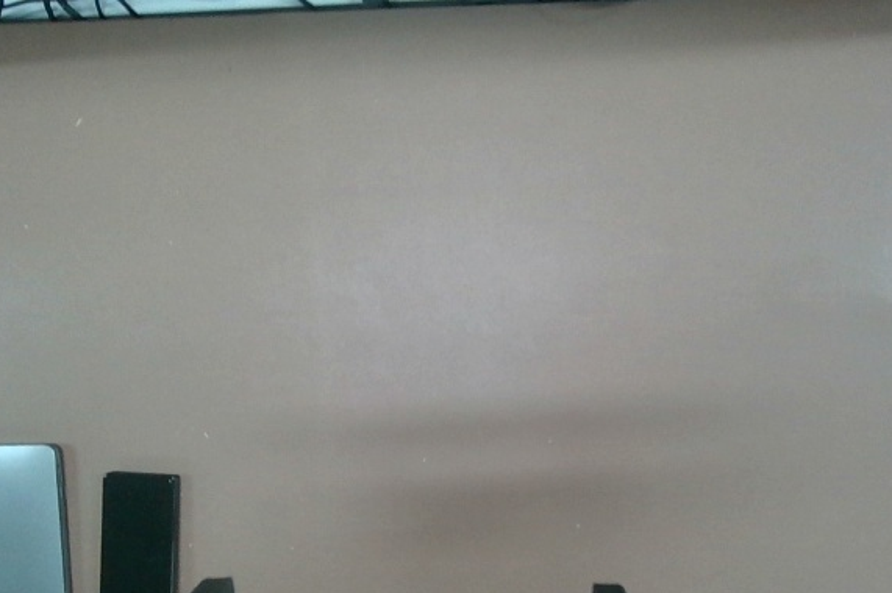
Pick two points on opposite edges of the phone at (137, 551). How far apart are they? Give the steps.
True size ≈ 7.4 cm
Opposite edges: (102, 551), (177, 553)
Size in the image = √((177 − 102)² + (553 − 551)²) = 75 px
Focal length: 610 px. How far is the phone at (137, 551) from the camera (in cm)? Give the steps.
Distance = focal length × true size ÷ size in the image = 610 × 7.4 ÷ 75 = 60.2 cm
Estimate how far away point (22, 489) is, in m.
0.57
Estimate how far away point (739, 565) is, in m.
0.58
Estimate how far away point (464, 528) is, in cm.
57.9
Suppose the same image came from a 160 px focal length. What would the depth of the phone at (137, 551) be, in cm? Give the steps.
Distance = focal length × true size ÷ size in the image = 160 × 7.4 ÷ 75 = 15.8 cm
